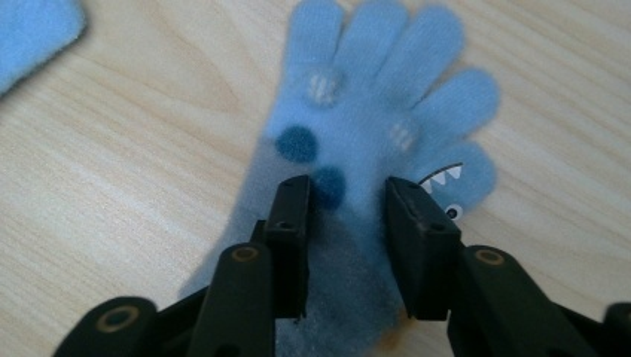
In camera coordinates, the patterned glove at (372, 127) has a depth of 10.6 centimetres.
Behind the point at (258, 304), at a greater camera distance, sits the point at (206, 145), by 6.0 centimetres.
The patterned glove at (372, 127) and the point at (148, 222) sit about 8.4 centimetres from each other.
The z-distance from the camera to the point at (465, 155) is 10.8 centimetres.
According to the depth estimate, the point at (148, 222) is 11.3 centimetres from the camera.
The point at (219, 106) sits 11.5 centimetres from the camera.
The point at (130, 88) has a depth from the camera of 11.6 centimetres.
